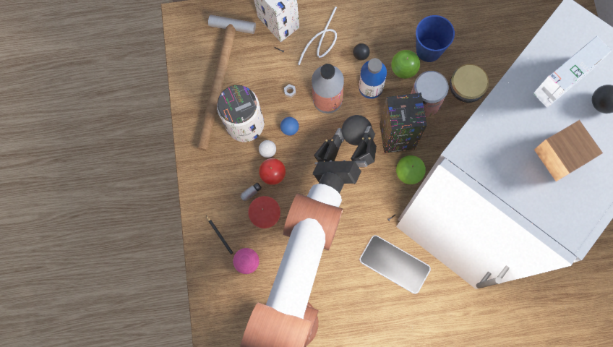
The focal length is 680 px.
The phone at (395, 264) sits 4.9 feet from the camera.
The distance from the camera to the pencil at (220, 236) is 5.0 feet.
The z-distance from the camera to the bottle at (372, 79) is 4.9 feet.
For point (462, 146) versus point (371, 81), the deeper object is point (371, 81).
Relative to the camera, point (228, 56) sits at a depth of 5.3 feet.
